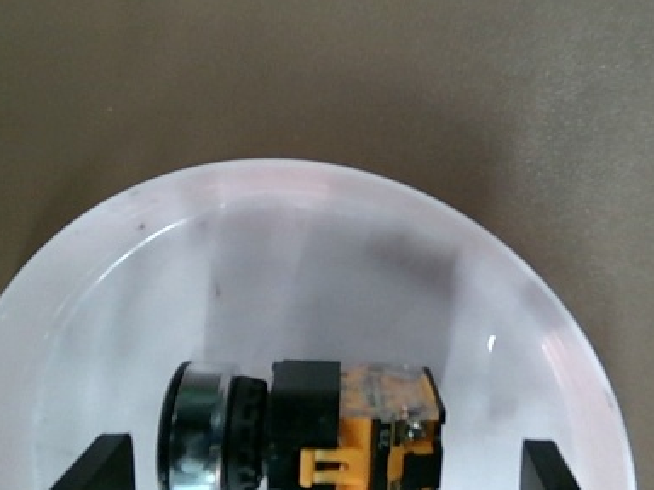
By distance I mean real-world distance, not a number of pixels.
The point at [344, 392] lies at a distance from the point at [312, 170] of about 5.6 cm.
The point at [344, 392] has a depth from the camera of 16.6 cm.
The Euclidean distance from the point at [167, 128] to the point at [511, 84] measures 9.7 cm.
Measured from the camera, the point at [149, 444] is 20.1 cm away.
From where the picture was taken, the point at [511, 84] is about 17.3 cm away.
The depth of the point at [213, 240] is 18.7 cm.
